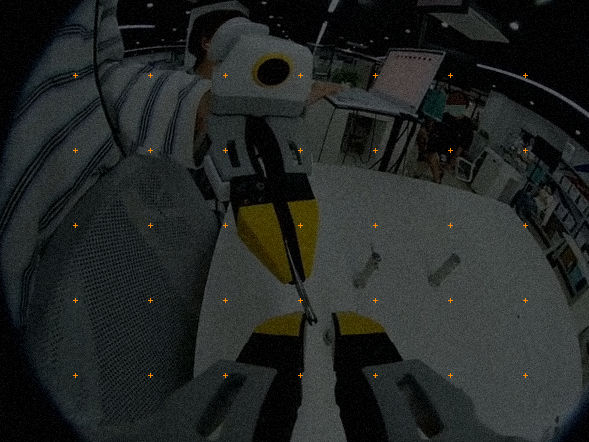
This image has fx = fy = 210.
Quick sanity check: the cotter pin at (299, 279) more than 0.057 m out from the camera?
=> Yes.
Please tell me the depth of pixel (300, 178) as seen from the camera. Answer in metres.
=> About 0.136 m.
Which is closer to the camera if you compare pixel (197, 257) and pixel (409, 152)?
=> Pixel (197, 257).
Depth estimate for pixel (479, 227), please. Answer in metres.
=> About 0.406 m.
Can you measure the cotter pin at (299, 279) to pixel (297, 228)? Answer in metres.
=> About 0.029 m.
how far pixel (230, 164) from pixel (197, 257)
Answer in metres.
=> About 0.203 m.
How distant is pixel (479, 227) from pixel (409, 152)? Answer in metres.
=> About 1.868 m.
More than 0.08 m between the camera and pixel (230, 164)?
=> Yes.
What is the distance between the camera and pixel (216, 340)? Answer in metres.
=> About 0.191 m.
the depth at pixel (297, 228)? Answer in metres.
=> About 0.119 m.
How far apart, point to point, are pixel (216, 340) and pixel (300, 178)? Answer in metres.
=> About 0.194 m.
